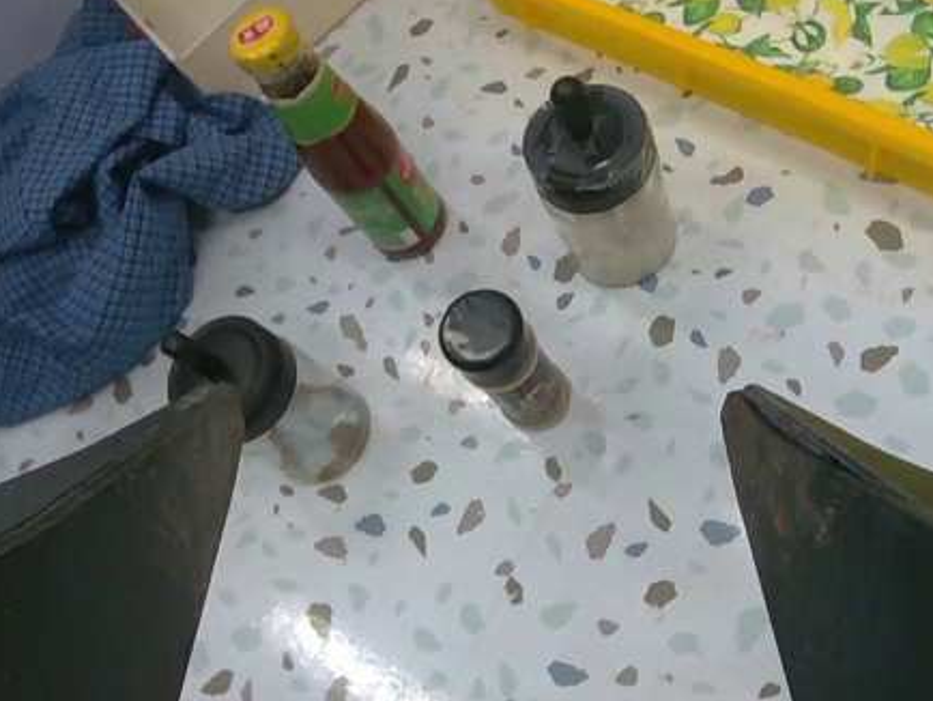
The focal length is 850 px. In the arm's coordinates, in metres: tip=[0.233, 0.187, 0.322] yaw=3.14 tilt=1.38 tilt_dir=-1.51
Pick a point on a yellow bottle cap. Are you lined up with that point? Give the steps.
Yellow bottle cap: at (265, 44)
Going straight down, the gripper lands at: (689, 628)
Offset right in the picture ≈ -0.141 m
Offset up in the picture ≈ 0.234 m
Picture right, in the arm's axes = (cos(yaw), sin(yaw)) = (cos(3.14), sin(3.14)) = (-1.000, 0.002)
Picture up, in the arm's axes = (-sin(yaw), cos(yaw)) = (-0.002, -1.000)
Move = offset right × picture right + offset up × picture up = -0.141 × (-1.000, 0.002) + 0.234 × (-0.002, -1.000) = (0.141, -0.234) m
Target = tip + move = (0.233, 0.187) + (0.141, -0.234) = (0.374, -0.047) m
Distance to move = √(0.141² + (-0.234)²) = 0.273 m
Lined up (within 0.02 m)? 0.273 ≥ 0.02, so no
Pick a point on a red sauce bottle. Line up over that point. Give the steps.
Red sauce bottle: at (347, 140)
Going straight down, the gripper lands at: (689, 628)
Offset right in the picture ≈ -0.135 m
Offset up in the picture ≈ 0.231 m
Picture right, in the arm's axes = (cos(yaw), sin(yaw)) = (cos(3.14), sin(3.14)) = (-1.000, 0.002)
Picture up, in the arm's axes = (-sin(yaw), cos(yaw)) = (-0.002, -1.000)
Move = offset right × picture right + offset up × picture up = -0.135 × (-1.000, 0.002) + 0.231 × (-0.002, -1.000) = (0.135, -0.231) m
Target = tip + move = (0.233, 0.187) + (0.135, -0.231) = (0.368, -0.044) m
Distance to move = √(0.135² + (-0.231)²) = 0.268 m
Lined up before moving (within 0.02 m)? 0.268 ≥ 0.02, so no
